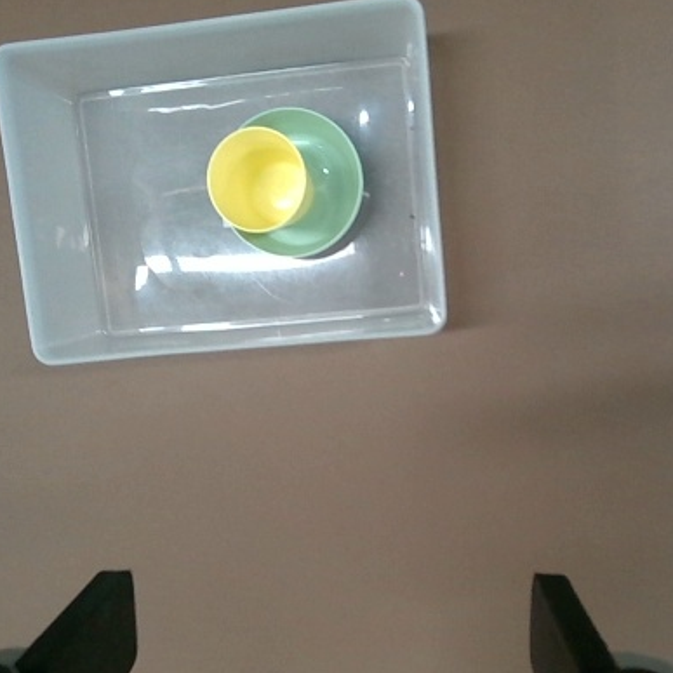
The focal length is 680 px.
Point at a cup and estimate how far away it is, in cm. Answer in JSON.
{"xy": [258, 176], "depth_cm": 51.8}
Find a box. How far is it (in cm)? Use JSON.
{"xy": [42, 197], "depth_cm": 54.3}
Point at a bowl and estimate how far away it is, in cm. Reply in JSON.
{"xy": [333, 197], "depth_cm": 54.1}
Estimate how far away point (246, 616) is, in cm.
64.1
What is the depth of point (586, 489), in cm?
60.3
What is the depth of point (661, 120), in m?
0.56
